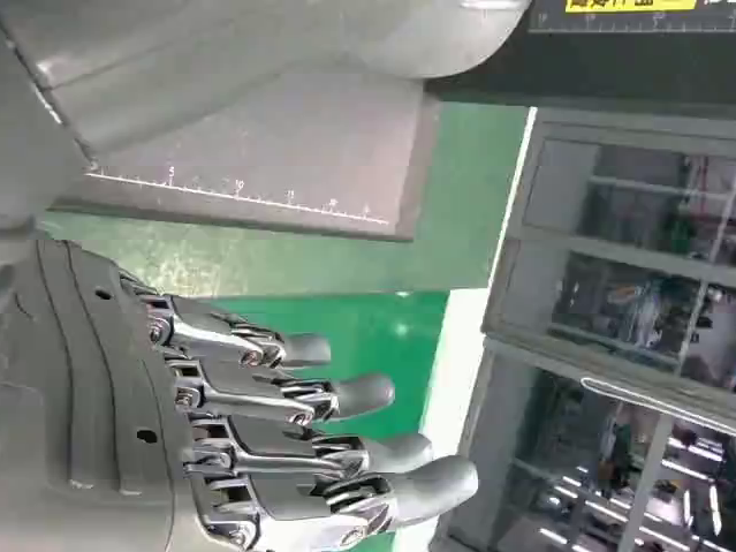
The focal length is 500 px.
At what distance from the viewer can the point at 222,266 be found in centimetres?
39.6

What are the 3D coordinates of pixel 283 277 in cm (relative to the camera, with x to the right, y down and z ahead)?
(-7.7, 0.1, 45.4)

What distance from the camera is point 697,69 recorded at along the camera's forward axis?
14.34 inches

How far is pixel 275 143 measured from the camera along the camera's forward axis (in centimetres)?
35.9

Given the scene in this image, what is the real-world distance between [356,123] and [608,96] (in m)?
0.206

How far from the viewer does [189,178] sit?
1.021 ft

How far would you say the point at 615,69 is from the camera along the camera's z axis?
15.54 inches

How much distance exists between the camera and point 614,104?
0.400 meters

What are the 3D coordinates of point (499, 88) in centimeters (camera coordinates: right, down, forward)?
(11.9, -17.0, 45.0)

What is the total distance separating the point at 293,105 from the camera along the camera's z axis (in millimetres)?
363

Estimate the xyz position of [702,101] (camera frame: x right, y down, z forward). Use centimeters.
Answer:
(24.5, -12.8, 36.3)

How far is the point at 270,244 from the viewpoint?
0.430 metres

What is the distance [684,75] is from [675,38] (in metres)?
0.030

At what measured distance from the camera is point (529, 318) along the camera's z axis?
2782 millimetres

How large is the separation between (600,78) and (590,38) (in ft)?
0.116
